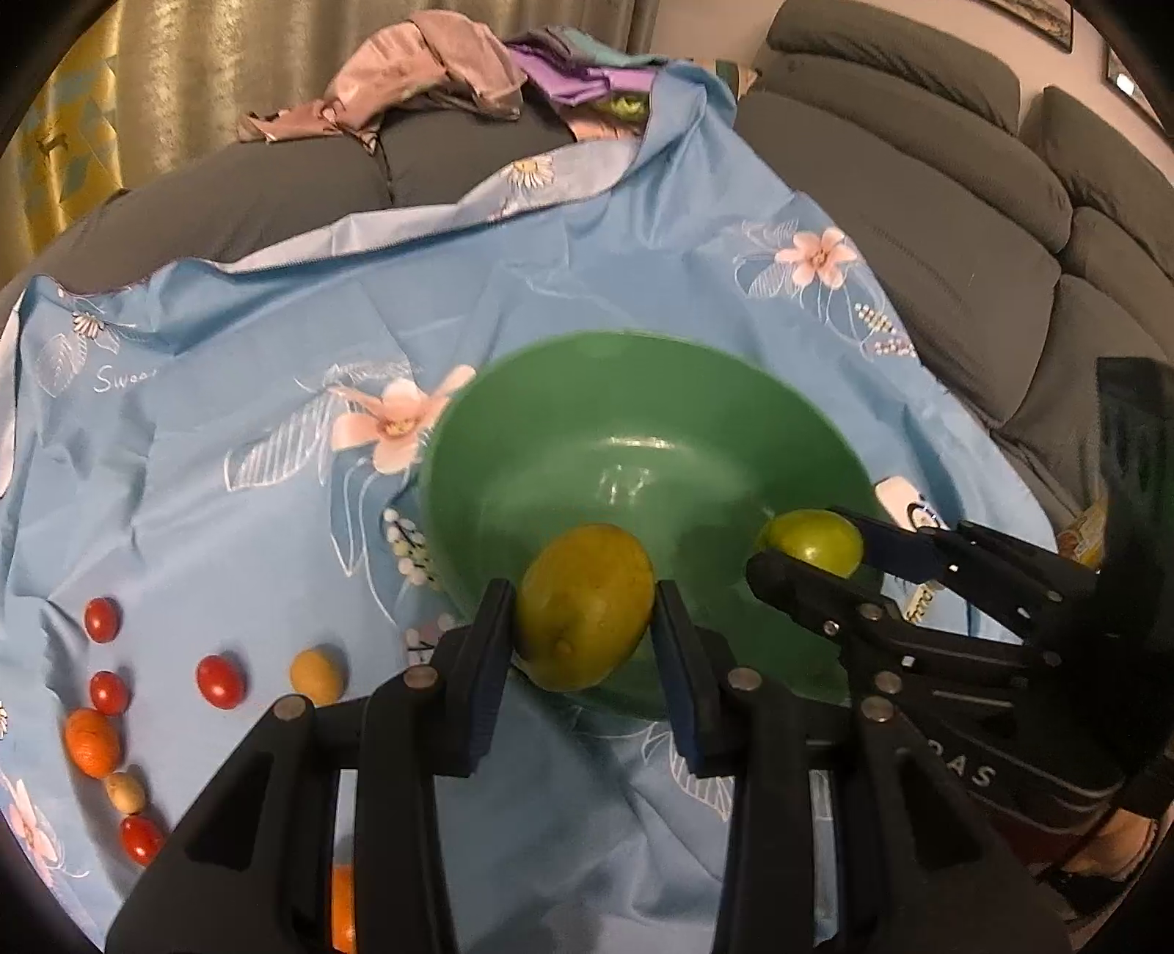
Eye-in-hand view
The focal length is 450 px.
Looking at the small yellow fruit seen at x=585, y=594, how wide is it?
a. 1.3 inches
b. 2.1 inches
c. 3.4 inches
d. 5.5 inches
a. 1.3 inches
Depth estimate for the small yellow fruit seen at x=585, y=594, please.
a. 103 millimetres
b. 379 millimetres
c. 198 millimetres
a. 103 millimetres
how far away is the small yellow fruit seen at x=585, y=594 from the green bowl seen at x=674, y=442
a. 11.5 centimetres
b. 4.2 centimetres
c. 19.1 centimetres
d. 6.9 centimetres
c. 19.1 centimetres
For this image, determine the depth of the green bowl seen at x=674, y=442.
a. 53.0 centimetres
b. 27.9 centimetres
b. 27.9 centimetres
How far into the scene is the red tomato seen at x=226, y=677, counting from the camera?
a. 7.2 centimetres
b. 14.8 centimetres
b. 14.8 centimetres
